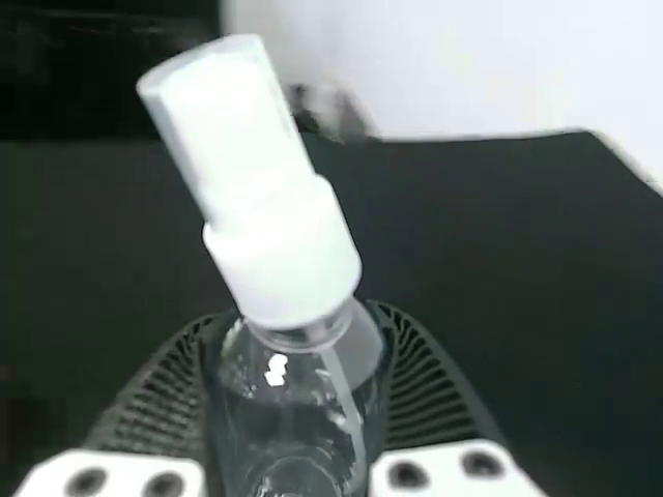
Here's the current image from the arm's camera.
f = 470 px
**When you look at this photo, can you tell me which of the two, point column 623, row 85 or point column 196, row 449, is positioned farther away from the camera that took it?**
point column 623, row 85

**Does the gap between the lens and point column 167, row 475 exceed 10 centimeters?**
no

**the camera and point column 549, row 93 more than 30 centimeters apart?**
yes

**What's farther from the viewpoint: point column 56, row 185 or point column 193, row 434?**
point column 56, row 185

